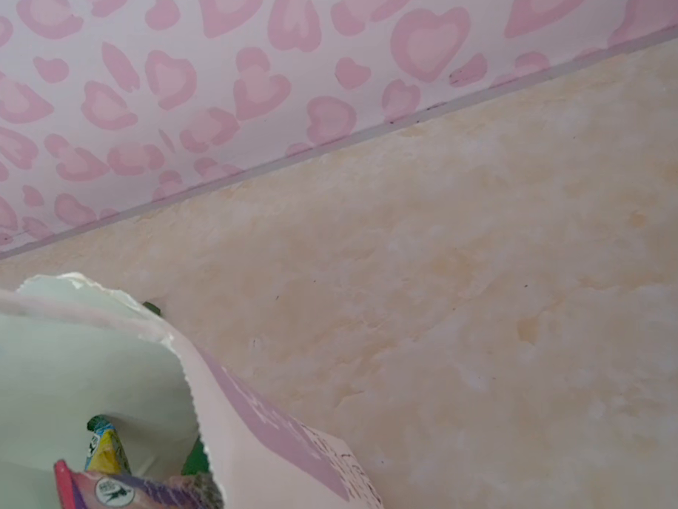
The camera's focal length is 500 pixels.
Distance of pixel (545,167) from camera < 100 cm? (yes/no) yes
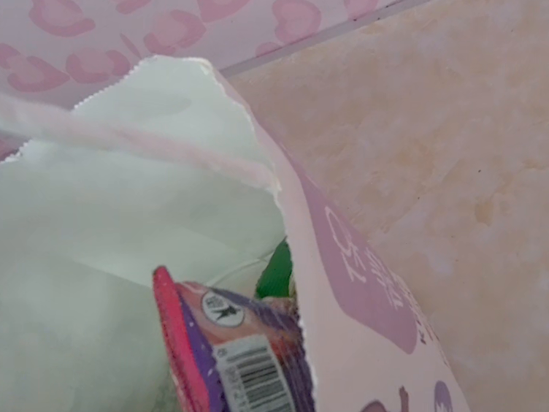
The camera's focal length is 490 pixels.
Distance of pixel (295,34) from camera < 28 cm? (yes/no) no
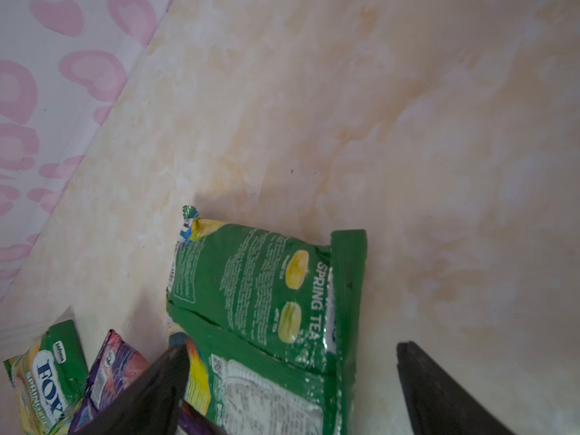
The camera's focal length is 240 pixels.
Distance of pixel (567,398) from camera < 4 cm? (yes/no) no
